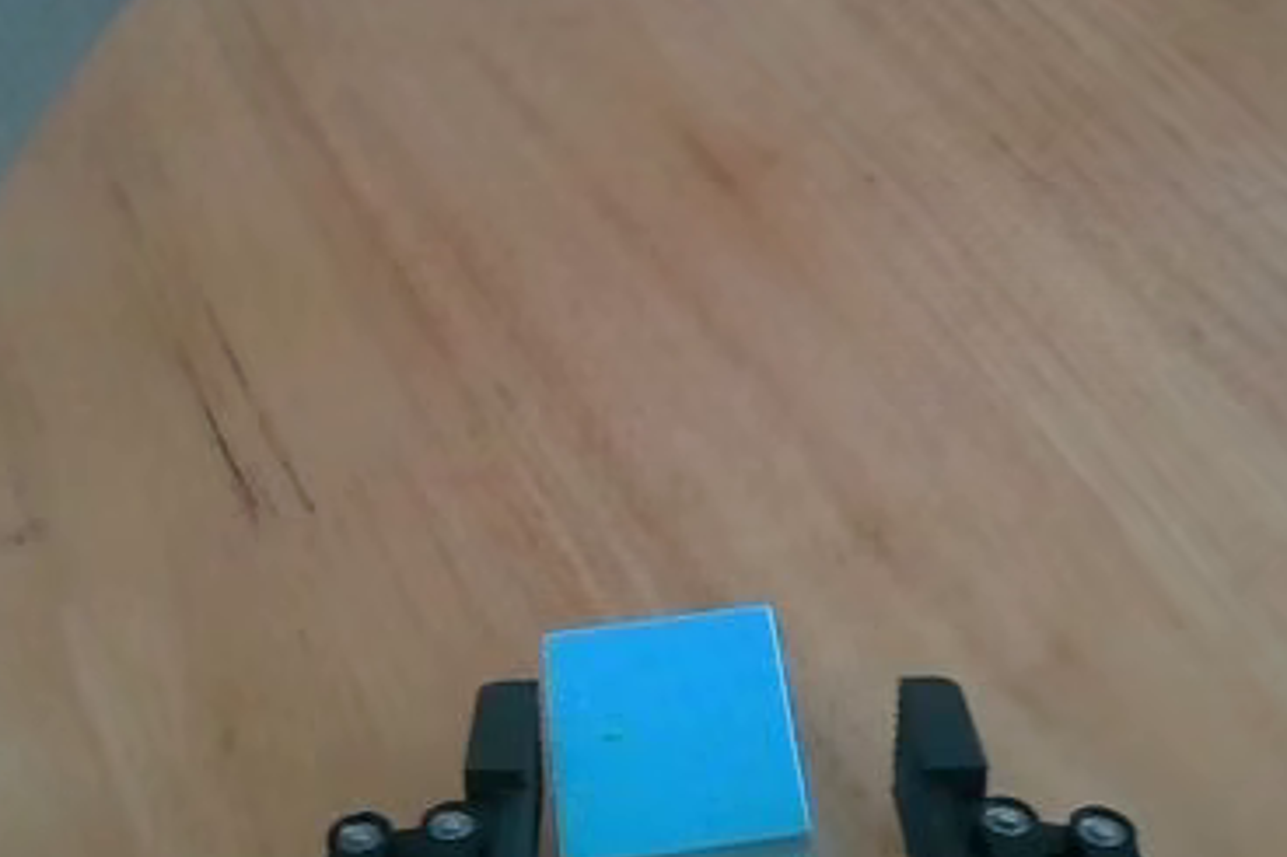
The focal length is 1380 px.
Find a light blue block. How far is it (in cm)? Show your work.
Position in the image: (676, 757)
Endpoints: (546, 783), (802, 744)
Size in the image = √((802 − 546)² + (783 − 744)²) = 259 px
Real size ≈ 3.1 cm
Distance from the camera = focal length × real size / size in the image = 1380 × 3.1 / 259 = 16.5 cm
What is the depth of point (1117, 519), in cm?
21.1
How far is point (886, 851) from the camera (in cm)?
18.8
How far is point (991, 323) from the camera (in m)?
0.234
